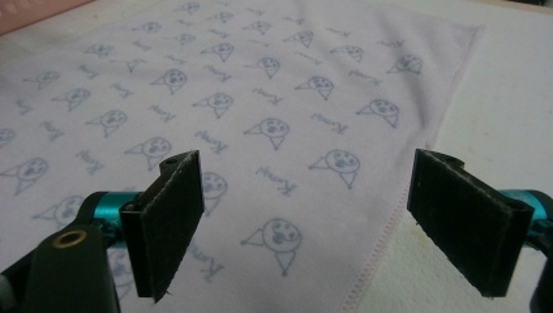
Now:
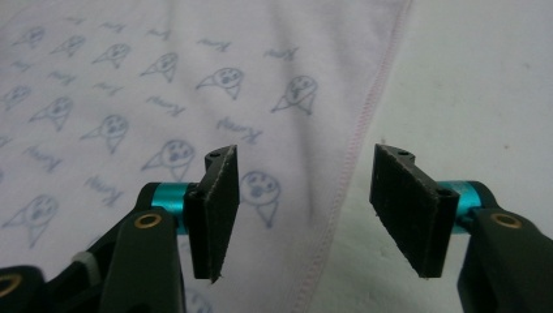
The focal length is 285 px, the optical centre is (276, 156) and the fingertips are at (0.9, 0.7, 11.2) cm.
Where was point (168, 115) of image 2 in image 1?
[312, 63]
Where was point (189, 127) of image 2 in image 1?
[328, 71]
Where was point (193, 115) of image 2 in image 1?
[330, 66]
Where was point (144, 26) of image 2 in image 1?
[280, 14]
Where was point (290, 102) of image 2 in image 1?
[400, 69]
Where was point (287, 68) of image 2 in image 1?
[396, 51]
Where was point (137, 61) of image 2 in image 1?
[279, 33]
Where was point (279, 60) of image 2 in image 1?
[389, 47]
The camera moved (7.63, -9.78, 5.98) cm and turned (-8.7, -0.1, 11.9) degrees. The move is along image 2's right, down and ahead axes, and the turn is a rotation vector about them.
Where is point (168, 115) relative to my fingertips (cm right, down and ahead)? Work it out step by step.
Match in image 1: (312, 63)
Lens distortion: small
Corrected for the turn = (312, 63) rotated by (8.7, 0.1, -11.9) degrees = (289, 6)
Shift in x = 289 - 168 = 121 px
Pixels from centre = 289 - 276 = 13 px
Depth = (focal length × move right - pixels from centre × move ahead) / shift = (285 × 7.63 - 13 × 5.98) / 121 = (2174.55 - 77.74) / 121 = 2096.81 / 121 = 17.3 cm
Right of the camera = (x - centre x) × depth / focal length = (168 - 276) × 17.3 / 285 = -6.6 cm
Down from the camera = (y - centre y) × depth / focal length = (115 - 156) × 17.3 / 285 = -2.5 cm
Offset = (right, down, depth) - fingertips = (-6.6, -2.5, 17.3) - (0.9, 0.7, 11.2) = (-7.5, -3.2, 6.1) cm
Between the fingers? no
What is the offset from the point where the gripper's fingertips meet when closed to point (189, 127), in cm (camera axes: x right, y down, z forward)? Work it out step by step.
Match in image 1: (328, 71)
Lens distortion: small
Corrected for the turn = (328, 71) rotated by (8.7, 0.1, -11.9) degrees = (307, 12)
Shift in x = 307 - 189 = 118 px
Pixels from centre = 307 - 276 = 31 px
Depth = (focal length × move right - pixels from centre × move ahead) / shift = (285 × 7.63 - 31 × 5.98) / 118 = (2174.55 - 185.38) / 118 = 1989.17 / 118 = 16.9 cm
Right of the camera = (x - centre x) × depth / focal length = (189 - 276) × 16.9 / 285 = -5.2 cm
Down from the camera = (y - centre y) × depth / focal length = (127 - 156) × 16.9 / 285 = -1.7 cm
Offset = (right, down, depth) - fingertips = (-5.2, -1.7, 16.9) - (0.9, 0.7, 11.2) = (-6.1, -2.4, 5.7) cm
Between the fingers? no
